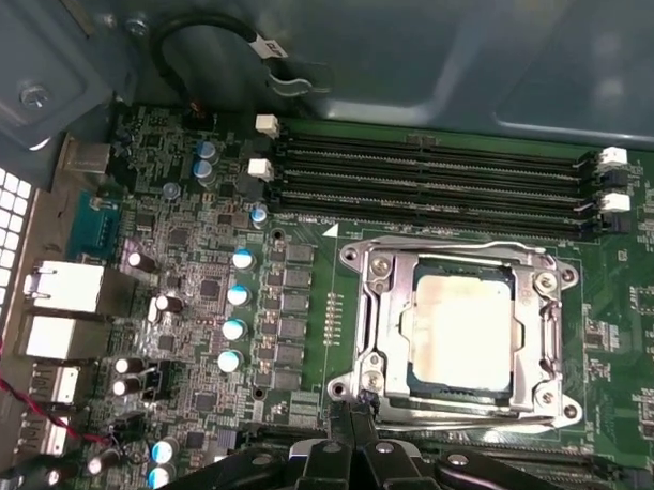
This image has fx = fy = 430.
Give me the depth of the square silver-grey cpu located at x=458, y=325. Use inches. The depth is 6.7in.
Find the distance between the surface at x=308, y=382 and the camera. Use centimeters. Approximately 17.2cm.
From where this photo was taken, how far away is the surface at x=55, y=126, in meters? Maybe 0.141m.
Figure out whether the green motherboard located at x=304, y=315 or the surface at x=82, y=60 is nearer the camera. The surface at x=82, y=60, by the look of it.
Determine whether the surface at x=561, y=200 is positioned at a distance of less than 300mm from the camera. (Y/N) Y.
